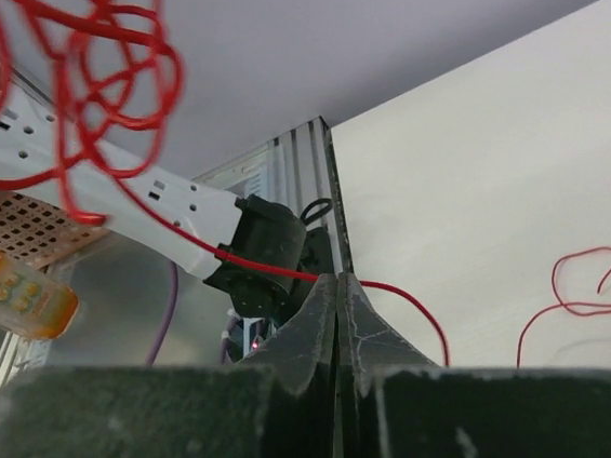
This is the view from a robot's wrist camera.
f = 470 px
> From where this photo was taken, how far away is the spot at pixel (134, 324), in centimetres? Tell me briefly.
The spot at pixel (134, 324) sits 62.9 centimetres from the camera.
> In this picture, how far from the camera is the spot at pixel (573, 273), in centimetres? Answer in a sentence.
The range from the camera to the spot at pixel (573, 273) is 37.3 centimetres.
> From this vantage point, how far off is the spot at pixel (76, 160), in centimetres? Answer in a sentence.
From where the picture was taken, the spot at pixel (76, 160) is about 33.6 centimetres away.
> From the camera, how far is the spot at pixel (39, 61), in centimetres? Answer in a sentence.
Relative to the camera, the spot at pixel (39, 61) sits at a depth of 60.4 centimetres.
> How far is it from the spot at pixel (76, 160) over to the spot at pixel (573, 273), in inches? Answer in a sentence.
The spot at pixel (76, 160) and the spot at pixel (573, 273) sit about 15.5 inches from each other.
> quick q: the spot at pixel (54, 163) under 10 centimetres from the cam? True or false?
false
